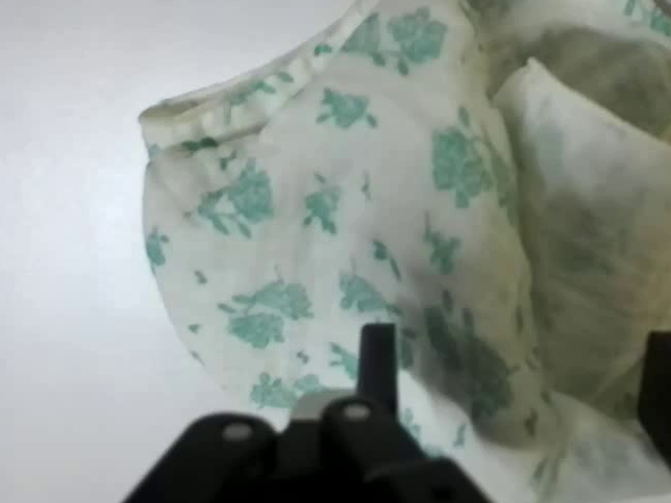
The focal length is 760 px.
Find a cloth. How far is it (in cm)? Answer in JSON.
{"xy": [467, 177], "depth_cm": 15.7}
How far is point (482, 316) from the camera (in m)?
0.159
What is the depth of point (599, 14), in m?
0.194
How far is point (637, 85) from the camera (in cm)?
19.3
